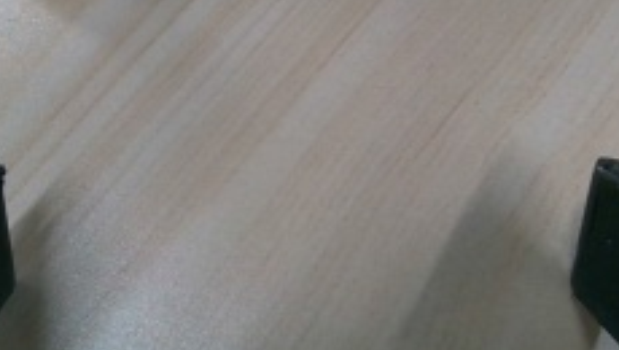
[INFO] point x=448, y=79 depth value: 11.8 centimeters
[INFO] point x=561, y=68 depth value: 12.3 centimeters
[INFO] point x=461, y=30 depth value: 12.4 centimeters
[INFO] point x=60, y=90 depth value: 10.7 centimeters
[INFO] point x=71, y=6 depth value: 11.5 centimeters
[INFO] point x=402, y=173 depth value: 10.9 centimeters
